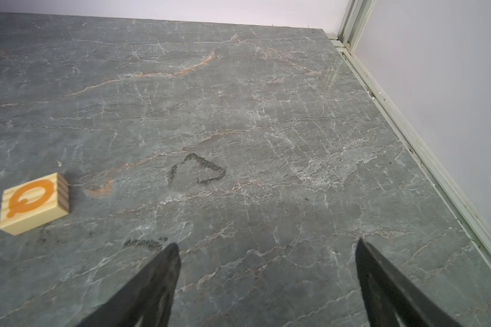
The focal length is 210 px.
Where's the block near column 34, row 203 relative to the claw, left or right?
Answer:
left
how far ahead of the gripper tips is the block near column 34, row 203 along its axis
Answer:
45 mm
